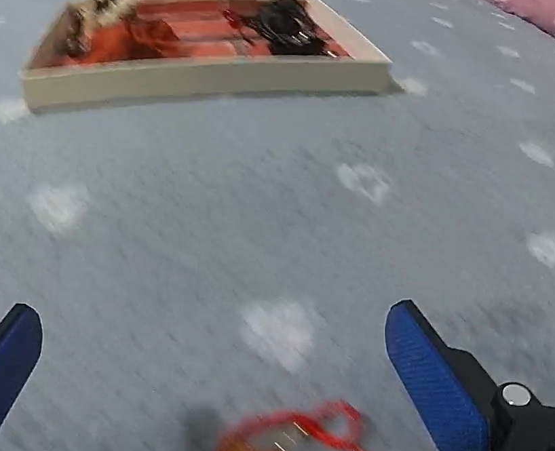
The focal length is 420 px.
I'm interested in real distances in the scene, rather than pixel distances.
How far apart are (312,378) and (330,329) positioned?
0.028 meters

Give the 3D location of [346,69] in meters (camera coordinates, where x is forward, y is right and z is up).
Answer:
(0.352, 0.064, 0.136)

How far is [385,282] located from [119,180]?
174mm

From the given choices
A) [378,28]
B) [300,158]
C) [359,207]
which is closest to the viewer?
[359,207]

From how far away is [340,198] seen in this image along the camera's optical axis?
26.9cm

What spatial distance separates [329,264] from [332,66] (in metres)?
0.199

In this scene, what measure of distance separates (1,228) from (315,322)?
189 mm

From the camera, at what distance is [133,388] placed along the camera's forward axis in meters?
0.163

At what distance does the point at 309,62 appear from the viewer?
0.338 m

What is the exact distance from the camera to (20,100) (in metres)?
0.315

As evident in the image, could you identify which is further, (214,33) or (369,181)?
(214,33)

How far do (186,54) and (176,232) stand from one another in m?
0.248

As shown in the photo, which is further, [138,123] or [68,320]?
[138,123]

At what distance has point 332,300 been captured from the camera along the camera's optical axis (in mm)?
211

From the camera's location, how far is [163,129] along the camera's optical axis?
30.1cm

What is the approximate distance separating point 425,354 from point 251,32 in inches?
17.71

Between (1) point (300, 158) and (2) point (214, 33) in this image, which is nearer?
(1) point (300, 158)

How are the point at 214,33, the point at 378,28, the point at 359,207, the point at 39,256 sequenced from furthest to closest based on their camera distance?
the point at 378,28 > the point at 214,33 > the point at 359,207 > the point at 39,256

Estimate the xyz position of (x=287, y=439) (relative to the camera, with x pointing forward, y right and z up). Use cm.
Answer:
(15.3, 0.7, -8.5)

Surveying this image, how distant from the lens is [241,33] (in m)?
0.456

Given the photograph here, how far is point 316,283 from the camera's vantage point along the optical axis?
21.7cm

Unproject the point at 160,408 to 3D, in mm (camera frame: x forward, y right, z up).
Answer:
(159, -46, -77)

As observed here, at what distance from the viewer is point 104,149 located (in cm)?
27.7
